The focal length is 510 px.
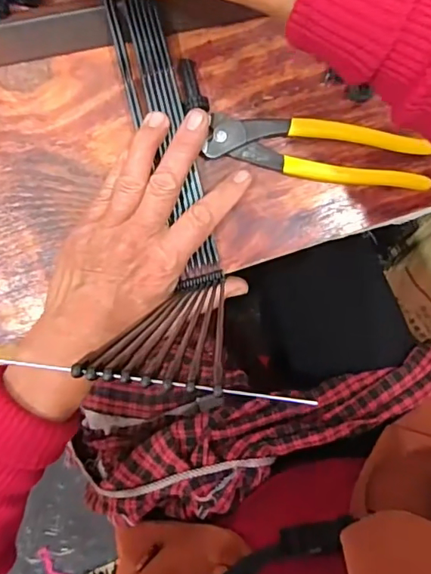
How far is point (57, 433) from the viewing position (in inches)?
13.10

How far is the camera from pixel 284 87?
35.4 centimetres

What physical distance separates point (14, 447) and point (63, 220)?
0.495ft

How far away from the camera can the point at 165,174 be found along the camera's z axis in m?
0.331

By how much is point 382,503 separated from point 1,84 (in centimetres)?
42.9

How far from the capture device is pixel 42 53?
34.9 centimetres

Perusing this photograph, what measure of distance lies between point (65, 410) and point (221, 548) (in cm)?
18.9

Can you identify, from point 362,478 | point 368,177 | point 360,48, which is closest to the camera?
point 360,48

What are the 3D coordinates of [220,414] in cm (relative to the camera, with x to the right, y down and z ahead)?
(0.6, 12.0, 50.8)

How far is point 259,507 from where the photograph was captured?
0.471 metres

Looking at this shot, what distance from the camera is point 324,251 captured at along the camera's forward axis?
22.34 inches

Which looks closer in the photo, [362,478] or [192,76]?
[192,76]

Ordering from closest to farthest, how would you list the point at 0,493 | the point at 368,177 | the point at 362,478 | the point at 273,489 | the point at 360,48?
1. the point at 360,48
2. the point at 0,493
3. the point at 368,177
4. the point at 362,478
5. the point at 273,489

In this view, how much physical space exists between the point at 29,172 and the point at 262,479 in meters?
0.337

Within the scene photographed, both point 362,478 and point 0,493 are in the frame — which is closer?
point 0,493

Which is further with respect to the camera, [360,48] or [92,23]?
[92,23]

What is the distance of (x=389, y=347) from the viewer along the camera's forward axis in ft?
1.827

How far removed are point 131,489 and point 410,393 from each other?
285mm

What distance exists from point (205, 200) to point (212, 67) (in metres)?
0.098

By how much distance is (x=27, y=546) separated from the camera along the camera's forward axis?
3.937ft

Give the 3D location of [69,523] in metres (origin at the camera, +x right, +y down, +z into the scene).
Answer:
(-0.322, 0.518, 1.201)

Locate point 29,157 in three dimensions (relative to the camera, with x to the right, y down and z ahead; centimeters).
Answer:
(-13.0, -9.4, 36.0)

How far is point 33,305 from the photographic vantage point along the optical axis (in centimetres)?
37.3
